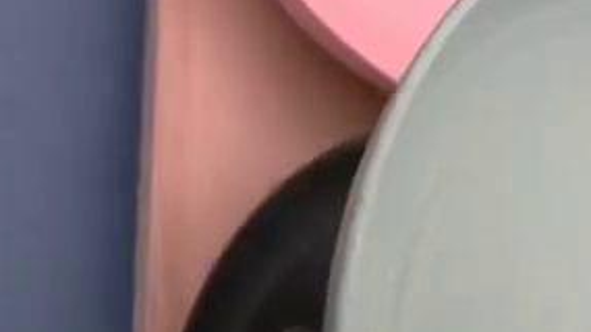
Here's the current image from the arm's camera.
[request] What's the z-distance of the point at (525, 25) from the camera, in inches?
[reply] 5.5 in
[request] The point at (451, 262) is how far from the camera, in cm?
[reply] 13.1 cm
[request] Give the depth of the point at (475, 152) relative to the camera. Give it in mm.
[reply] 136 mm
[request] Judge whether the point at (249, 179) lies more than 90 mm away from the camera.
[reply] yes
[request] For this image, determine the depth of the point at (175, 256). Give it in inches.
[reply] 7.0 in
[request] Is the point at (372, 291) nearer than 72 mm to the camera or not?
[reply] no
